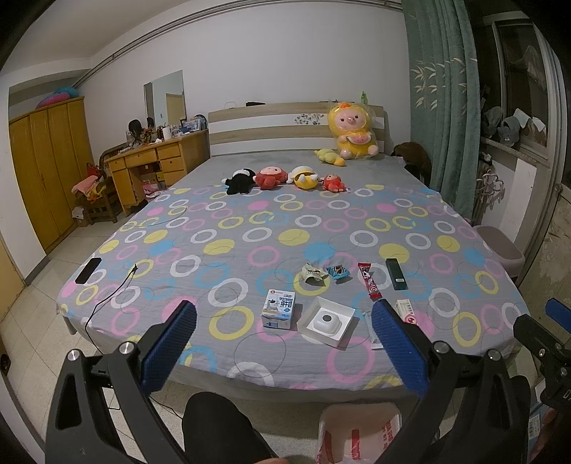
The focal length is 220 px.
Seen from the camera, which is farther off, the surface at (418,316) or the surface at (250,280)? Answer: The surface at (250,280), by depth.
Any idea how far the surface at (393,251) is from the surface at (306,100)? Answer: Somewhere around 1825 millimeters.
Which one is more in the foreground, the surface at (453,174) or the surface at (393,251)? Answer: The nearer one is the surface at (393,251).
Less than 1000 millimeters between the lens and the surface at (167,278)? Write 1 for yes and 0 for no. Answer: 1
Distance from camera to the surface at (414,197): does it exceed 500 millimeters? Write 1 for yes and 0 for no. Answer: 1
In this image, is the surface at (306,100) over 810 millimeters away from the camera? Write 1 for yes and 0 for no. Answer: 1
